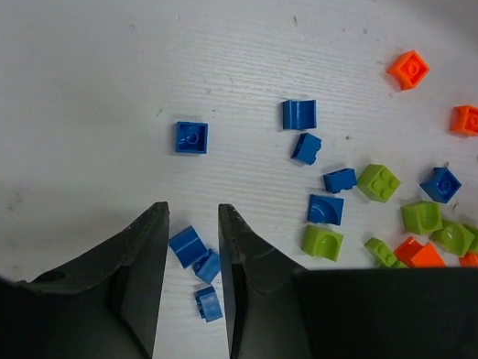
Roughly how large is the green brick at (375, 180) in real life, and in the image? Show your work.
True span ≈ 2.0 cm
Edge pixels: (364, 169), (390, 195)
Apparent span = √((390 − 364)² + (195 − 169)²) = 37 px
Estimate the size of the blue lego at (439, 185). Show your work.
True span ≈ 1.9 cm
Edge pixels: (430, 197), (451, 173)
Apparent span = √((451 − 430)² + (197 − 173)²) = 32 px
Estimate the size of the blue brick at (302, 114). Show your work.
True span ≈ 1.8 cm
Edge pixels: (282, 114), (315, 114)
Apparent span = 315 − 282 = 33 px
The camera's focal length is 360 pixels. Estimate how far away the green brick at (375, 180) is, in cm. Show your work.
Distance = focal length × true span / apparent span = 360 × 2.0 / 37 = 19.5 cm
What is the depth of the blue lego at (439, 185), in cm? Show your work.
Distance = focal length × true span / apparent span = 360 × 1.9 / 32 = 21.4 cm
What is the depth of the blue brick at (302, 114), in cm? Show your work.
Distance = focal length × true span / apparent span = 360 × 1.8 / 33 = 19.6 cm
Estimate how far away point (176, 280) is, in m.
0.196
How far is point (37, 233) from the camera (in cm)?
18.1
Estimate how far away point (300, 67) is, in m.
0.201
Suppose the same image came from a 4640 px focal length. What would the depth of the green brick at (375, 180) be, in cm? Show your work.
Distance = focal length × true span / apparent span = 4640 × 2.0 / 37 = 250.8 cm
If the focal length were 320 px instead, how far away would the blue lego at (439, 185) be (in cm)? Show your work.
Distance = focal length × true span / apparent span = 320 × 1.9 / 32 = 19.0 cm
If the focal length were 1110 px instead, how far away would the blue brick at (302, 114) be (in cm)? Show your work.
Distance = focal length × true span / apparent span = 1110 × 1.8 / 33 = 60.5 cm
